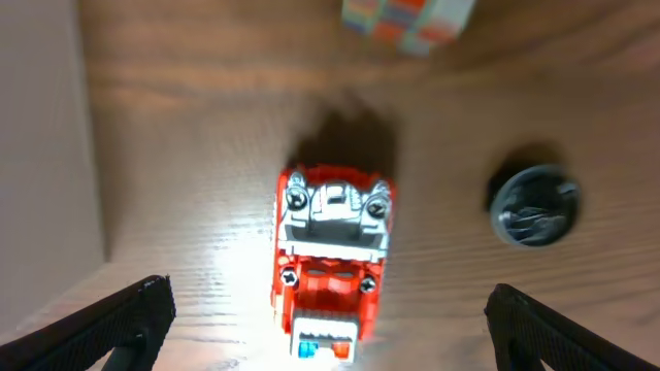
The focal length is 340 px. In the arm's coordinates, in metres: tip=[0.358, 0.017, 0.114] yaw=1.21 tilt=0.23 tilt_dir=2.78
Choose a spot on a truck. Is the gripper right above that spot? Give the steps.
Truck: at (330, 259)
Going straight down, the gripper lands at: (327, 226)
Offset right in the picture: about 0.002 m
Offset up in the picture: about -0.015 m
Picture right, in the arm's axes = (cos(yaw), sin(yaw)) = (cos(1.21), sin(1.21)) = (0.353, 0.936)
Picture up, in the arm's axes = (-sin(yaw), cos(yaw)) = (-0.936, 0.353)
Move = offset right * picture right + offset up * picture up = 0.002 * (0.353, 0.936) + (-0.015) * (-0.936, 0.353) = (0.015, -0.003) m
Target = tip + move = (0.358, 0.017) + (0.015, -0.003) = (0.373, 0.014) m
Length of the move = sqrt(0.015^2 + (-0.003)^2) = 0.015 m
Lined up (within 0.02 m)? 0.015 < 0.02, so yes
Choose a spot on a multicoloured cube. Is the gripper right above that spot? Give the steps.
Multicoloured cube: at (411, 20)
Going straight down, the gripper lands at: (327, 226)
Offset right in the picture: about 0.037 m
Offset up in the picture: about 0.096 m
Picture right, in the arm's axes = (cos(yaw), sin(yaw)) = (cos(1.21), sin(1.21)) = (0.353, 0.936)
Picture up, in the arm's axes = (-sin(yaw), cos(yaw)) = (-0.936, 0.353)
Move = offset right * picture right + offset up * picture up = 0.037 * (0.353, 0.936) + 0.096 * (-0.936, 0.353) = (-0.077, 0.069) m
Target = tip + move = (0.358, 0.017) + (-0.077, 0.069) = (0.281, 0.086) m
Length of the move = sqrt((-0.077)^2 + 0.069^2) = 0.103 m
Lined up (within 0.02 m)? 0.103 >= 0.02, so no
